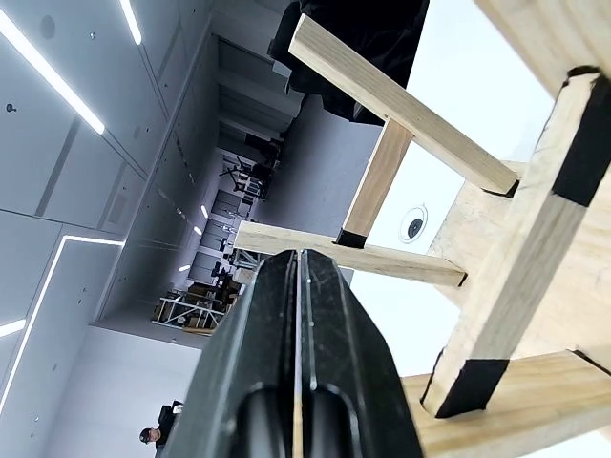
please estimate depth for the spot at 488,167
Options: 24 cm | 40 cm
-> 24 cm
Tell me the distance from the viewpoint to the spot at 503,143.
Options: 3 cm | 14 cm | 7 cm | 31 cm
-> 31 cm
Please give distance of the spot at 547,392 from the spot at 503,143.
Options: 19 cm | 38 cm | 27 cm | 53 cm
-> 27 cm
Which is farther from the spot the photo was taken from, the spot at 547,392 or the spot at 515,431?
Options: the spot at 515,431 | the spot at 547,392
-> the spot at 547,392
What's the range from the camera to the spot at 497,111?
Options: 23 cm | 48 cm | 33 cm | 69 cm
-> 33 cm
Tell me the distance between the camera and the spot at 475,388.
Options: 16 cm | 23 cm | 33 cm | 11 cm
-> 11 cm
how far away is the spot at 467,267 from the camera in this shot
Options: 29 cm | 54 cm | 16 cm | 99 cm
-> 29 cm
